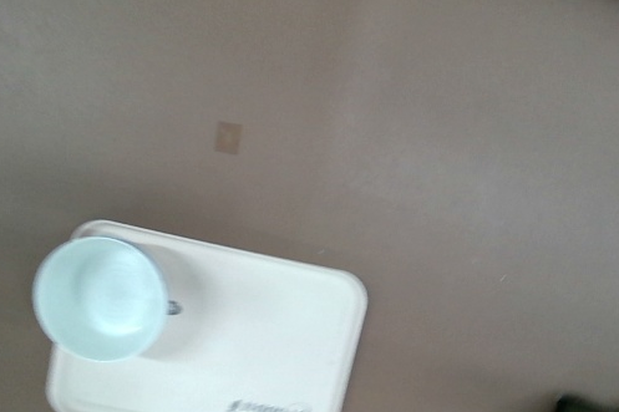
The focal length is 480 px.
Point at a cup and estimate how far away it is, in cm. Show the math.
Position in the image: (99, 296)
Endpoints: (39, 321), (162, 276)
Size in pixels = √((162 − 39)² + (321 − 276)²) = 131 px
Real size ≈ 12.0 cm
Depth = focal length × real size / size in pixels = 480 × 12.0 / 131 = 44.0 cm
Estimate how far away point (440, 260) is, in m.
0.513
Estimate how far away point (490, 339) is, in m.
0.532
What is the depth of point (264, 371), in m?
0.521
